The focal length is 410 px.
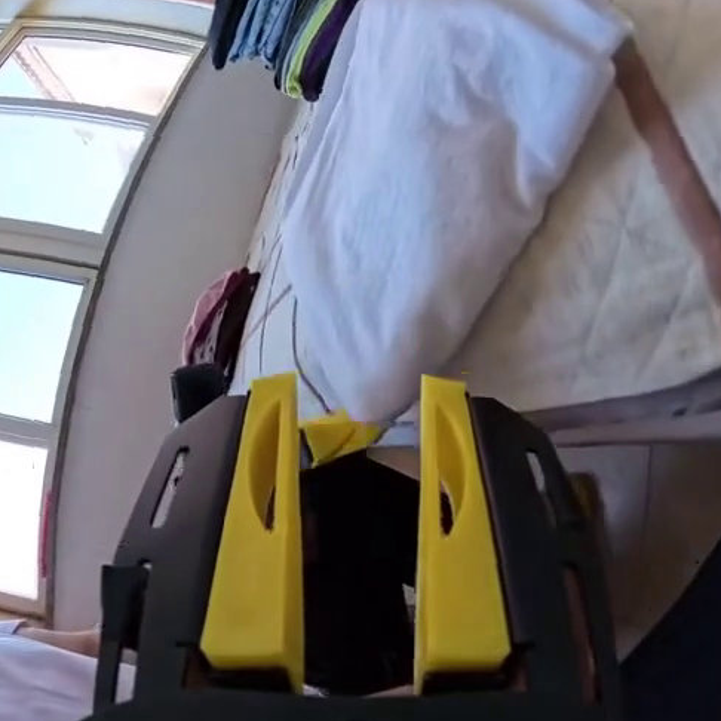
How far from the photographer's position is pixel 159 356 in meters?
1.161

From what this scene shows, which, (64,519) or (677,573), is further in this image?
(64,519)

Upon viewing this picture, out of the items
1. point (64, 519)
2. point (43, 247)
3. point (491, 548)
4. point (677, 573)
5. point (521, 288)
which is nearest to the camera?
point (491, 548)

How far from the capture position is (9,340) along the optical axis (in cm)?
114.3

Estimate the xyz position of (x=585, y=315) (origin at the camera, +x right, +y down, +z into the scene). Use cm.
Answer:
(7.6, -1.8, 13.0)

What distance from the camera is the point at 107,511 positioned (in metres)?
1.009

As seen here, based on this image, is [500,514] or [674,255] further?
[674,255]

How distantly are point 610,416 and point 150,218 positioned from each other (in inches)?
56.85

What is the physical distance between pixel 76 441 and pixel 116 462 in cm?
14.0

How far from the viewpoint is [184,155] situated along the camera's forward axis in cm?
133.2

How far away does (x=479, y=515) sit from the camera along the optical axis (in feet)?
0.244

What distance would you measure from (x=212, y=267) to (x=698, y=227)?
1326mm

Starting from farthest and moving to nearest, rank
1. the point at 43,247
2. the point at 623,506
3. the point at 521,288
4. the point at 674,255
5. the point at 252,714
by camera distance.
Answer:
the point at 43,247 > the point at 623,506 > the point at 521,288 > the point at 674,255 > the point at 252,714

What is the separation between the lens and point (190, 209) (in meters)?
1.291

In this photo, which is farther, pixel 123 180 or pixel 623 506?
pixel 123 180

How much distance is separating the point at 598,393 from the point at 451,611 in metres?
0.116

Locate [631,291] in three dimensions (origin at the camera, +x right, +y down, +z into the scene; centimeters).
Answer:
(8.2, -2.4, 11.2)

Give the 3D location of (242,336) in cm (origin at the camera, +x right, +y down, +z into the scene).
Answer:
(-22.4, -5.1, 78.0)

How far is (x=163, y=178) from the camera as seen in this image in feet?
4.245

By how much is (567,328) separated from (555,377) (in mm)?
25

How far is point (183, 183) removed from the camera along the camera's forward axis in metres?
1.307

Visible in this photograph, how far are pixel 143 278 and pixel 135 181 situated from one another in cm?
38.1

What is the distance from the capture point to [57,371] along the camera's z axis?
118.7 centimetres
